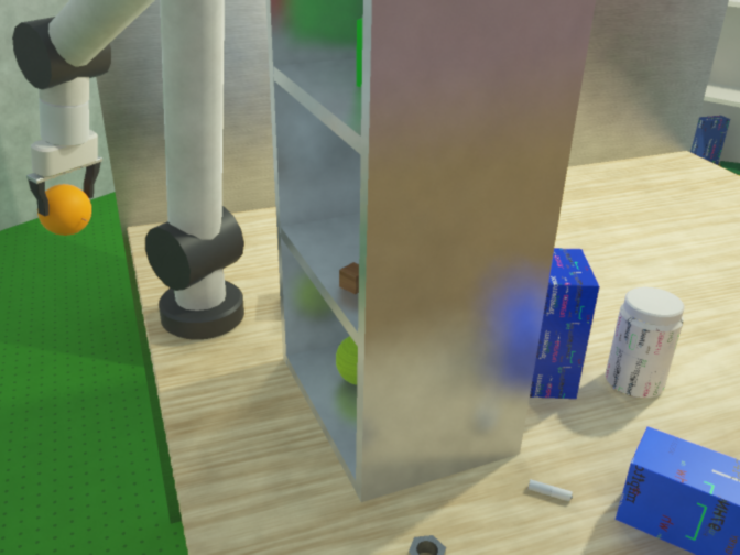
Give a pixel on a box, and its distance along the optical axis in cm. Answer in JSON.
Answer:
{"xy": [565, 325], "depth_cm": 86.3}

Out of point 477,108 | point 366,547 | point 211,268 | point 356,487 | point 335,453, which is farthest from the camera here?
point 211,268

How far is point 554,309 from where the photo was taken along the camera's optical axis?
85.3cm

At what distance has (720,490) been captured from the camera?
2.251 feet

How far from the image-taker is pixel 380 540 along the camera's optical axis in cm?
72.2

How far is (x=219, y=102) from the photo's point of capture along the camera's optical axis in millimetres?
870

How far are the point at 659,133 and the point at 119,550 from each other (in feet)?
4.972

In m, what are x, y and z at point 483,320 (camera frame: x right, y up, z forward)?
(0.109, -0.042, 0.709)

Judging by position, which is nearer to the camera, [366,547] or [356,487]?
[366,547]

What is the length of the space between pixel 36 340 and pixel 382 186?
2037 millimetres

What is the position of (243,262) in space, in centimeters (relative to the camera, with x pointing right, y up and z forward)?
(-20.8, 2.4, 120.1)

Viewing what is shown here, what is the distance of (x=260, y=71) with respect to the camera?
1.256 metres

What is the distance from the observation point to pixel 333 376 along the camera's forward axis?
921 mm

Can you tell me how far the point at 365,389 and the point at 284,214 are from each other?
263 mm

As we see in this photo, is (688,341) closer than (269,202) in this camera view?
Yes

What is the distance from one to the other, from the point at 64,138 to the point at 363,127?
68.0 centimetres

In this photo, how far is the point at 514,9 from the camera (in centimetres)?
56.3

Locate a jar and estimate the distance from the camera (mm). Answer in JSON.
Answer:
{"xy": [644, 341], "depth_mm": 877}

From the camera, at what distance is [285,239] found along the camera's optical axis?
2.789 feet

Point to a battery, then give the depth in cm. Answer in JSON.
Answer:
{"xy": [550, 490], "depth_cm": 77.4}

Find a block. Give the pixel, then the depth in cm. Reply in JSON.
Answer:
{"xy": [349, 278], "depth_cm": 72.7}
